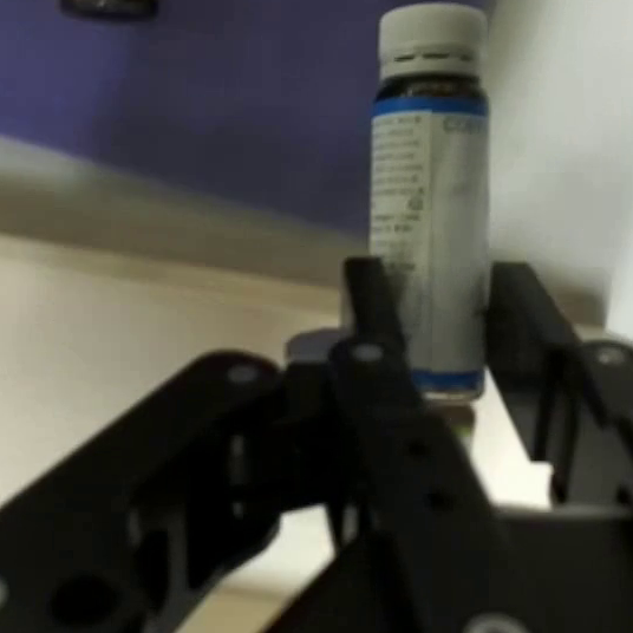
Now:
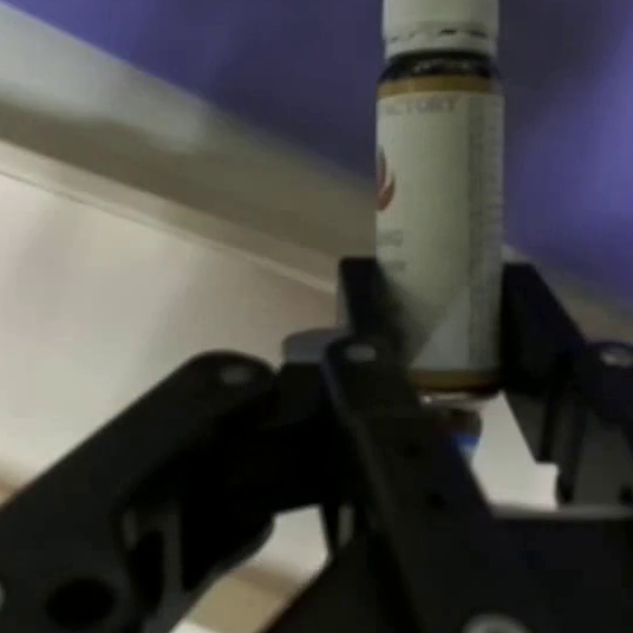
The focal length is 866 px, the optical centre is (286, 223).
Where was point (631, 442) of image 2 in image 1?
on the gripper
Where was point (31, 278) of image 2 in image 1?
out of view
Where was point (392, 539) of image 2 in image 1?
on the gripper
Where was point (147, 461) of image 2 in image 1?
on the gripper
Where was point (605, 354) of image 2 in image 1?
on the gripper
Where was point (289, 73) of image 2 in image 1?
out of view
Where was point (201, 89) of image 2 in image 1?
out of view
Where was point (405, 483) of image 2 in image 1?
on the gripper
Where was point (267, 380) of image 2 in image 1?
on the gripper
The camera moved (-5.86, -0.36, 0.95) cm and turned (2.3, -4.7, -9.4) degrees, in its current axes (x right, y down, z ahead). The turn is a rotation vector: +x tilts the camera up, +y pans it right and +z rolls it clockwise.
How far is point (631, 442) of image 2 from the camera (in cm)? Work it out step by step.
In image 1: it moves with the camera, so can't triangulate
Estimated depth ≈ 10.0 cm
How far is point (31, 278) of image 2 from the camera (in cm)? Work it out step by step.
In image 1: out of view, so can't triangulate
Estimated depth ≈ 22.6 cm
